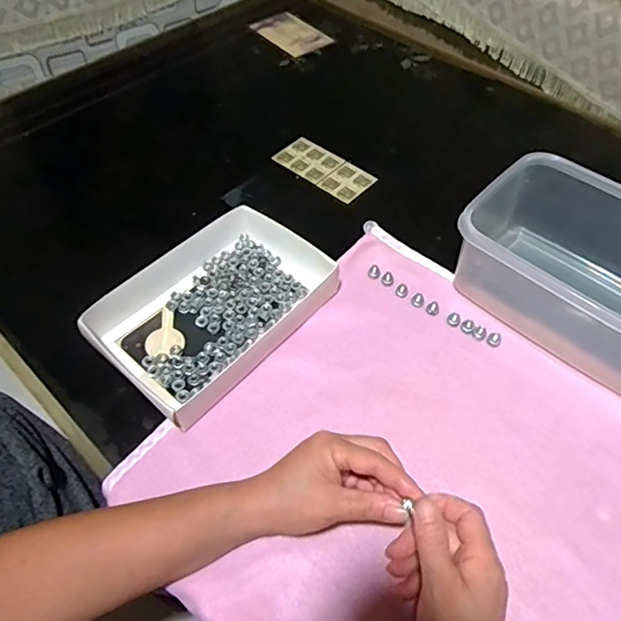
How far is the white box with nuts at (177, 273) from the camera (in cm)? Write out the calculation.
Edges: (128, 378), (290, 229)
Physical size ≈ 21.0 cm
Size in pixels = √((290 − 128)² + (378 − 229)²) = 220 px
Focal length ≈ 520 px
Depth = focal length × physical size / size in pixels = 520 × 21.0 / 220 = 49.6 cm
